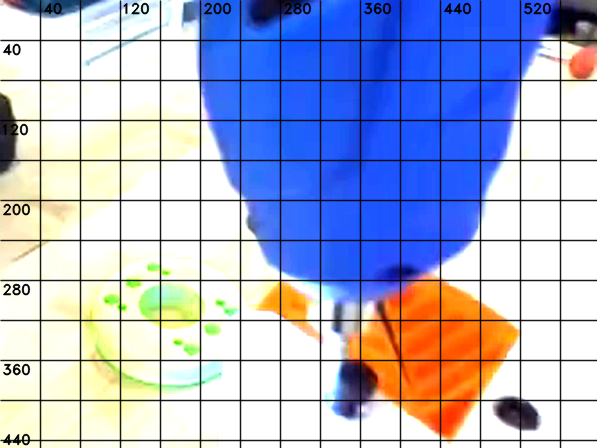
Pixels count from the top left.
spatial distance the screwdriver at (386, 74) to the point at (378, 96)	3 mm
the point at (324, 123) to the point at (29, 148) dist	453 mm
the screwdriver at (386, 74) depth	101 mm
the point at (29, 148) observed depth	501 mm
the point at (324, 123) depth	106 mm
